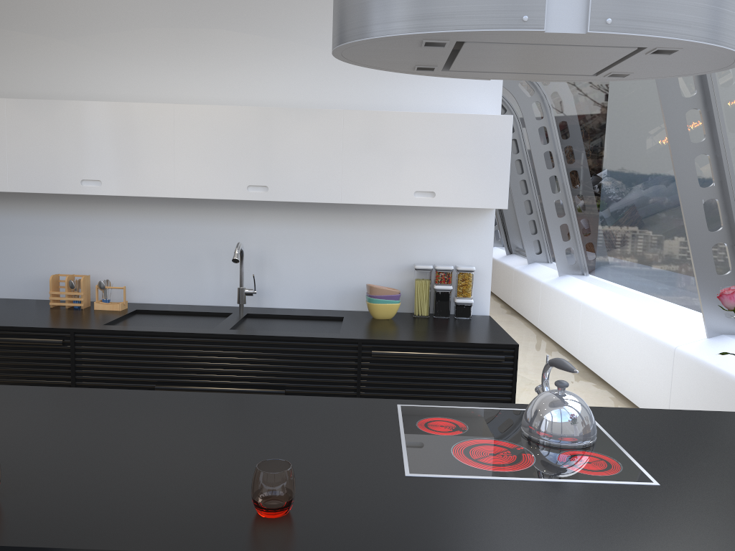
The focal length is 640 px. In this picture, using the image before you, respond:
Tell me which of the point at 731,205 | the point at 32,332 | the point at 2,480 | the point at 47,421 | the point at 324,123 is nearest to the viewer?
the point at 2,480

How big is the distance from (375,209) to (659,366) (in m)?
2.35

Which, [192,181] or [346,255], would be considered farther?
[346,255]

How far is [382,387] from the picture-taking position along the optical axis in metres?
3.20

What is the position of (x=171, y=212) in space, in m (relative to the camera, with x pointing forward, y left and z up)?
(3.92, 1.21, 0.39)

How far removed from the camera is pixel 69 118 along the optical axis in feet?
11.6

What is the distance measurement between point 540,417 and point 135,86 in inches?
124

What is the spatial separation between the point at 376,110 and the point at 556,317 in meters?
4.32

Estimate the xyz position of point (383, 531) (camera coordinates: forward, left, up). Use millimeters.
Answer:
(1331, -34, -535)

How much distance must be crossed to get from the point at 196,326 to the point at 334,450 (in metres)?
1.89

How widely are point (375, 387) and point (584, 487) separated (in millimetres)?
1706

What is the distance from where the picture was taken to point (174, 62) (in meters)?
3.82

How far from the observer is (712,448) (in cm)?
186

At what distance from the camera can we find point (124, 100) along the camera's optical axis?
12.6ft

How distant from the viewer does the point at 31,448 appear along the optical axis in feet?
5.55

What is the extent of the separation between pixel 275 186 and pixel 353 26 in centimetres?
201

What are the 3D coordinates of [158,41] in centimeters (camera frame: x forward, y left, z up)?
(380, 125, 140)

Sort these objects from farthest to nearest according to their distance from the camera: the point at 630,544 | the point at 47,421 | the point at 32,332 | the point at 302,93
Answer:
the point at 302,93 > the point at 32,332 > the point at 47,421 > the point at 630,544

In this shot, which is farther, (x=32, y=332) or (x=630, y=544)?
(x=32, y=332)

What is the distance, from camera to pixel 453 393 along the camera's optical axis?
3210 millimetres

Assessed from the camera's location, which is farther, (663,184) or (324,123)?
(663,184)

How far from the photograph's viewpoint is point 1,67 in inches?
151

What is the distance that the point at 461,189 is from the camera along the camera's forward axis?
3.55 meters
